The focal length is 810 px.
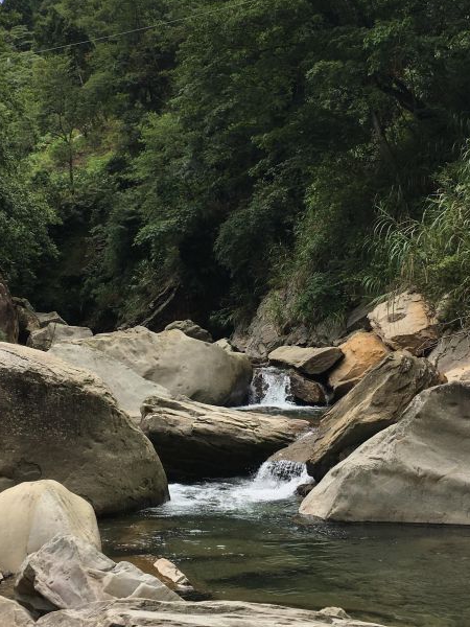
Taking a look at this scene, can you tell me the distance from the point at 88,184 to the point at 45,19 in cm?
2157

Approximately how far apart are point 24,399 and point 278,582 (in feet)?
8.46

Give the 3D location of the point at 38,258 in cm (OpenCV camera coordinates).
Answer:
(-672, -187, 2742)

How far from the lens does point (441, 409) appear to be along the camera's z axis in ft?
24.2

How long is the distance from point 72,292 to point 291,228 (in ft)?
33.2

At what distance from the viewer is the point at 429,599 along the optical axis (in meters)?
5.27

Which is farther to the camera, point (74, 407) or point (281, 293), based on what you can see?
point (281, 293)

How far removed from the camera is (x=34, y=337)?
17.0m

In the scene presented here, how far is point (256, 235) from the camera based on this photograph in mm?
23402

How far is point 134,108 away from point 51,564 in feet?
98.9

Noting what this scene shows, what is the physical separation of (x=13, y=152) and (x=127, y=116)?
935 cm

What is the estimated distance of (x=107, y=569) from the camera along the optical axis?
413 centimetres

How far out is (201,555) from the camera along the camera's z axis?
6235mm

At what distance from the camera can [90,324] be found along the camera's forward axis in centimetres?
2888

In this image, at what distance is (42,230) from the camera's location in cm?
2205

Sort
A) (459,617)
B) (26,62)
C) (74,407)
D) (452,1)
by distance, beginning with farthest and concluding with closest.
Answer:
(26,62), (452,1), (74,407), (459,617)

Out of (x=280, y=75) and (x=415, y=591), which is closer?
(x=415, y=591)

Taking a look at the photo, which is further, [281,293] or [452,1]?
[281,293]

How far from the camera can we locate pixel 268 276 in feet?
75.1

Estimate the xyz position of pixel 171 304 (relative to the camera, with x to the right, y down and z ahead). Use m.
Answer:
(-2.00, -0.29, 25.61)

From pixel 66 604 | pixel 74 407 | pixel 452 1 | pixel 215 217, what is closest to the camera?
pixel 66 604

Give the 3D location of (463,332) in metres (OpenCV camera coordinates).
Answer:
(3.23, 0.26, 11.76)

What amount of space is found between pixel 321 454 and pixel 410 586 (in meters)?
2.93
